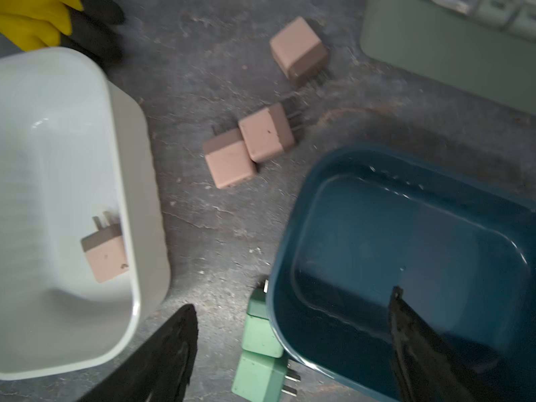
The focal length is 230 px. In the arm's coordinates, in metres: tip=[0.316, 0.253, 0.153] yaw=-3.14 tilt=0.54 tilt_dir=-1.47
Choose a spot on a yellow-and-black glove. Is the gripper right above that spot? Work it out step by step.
Yellow-and-black glove: pixel (39, 24)
Spot straight below the gripper: (299, 260)
Offset right in the image ≈ -0.278 m
Offset up in the image ≈ 0.229 m
Image right, in the arm's axes = (cos(yaw), sin(yaw)) = (cos(-3.14), sin(-3.14)) = (-1.000, -0.002)
Image up, in the arm's axes = (-sin(yaw), cos(yaw)) = (0.002, -1.000)
Move = offset right · image right + offset up · image up = -0.278 · (-1.000, -0.002) + 0.229 · (0.002, -1.000) = (0.278, -0.228) m
Goal = tip + move = (0.316, 0.253) + (0.278, -0.228) = (0.594, 0.025) m
Length of the move = √(0.278² + (-0.228)²) = 0.360 m
Lined up (within 0.02 m)? 0.360 ≥ 0.02, so no
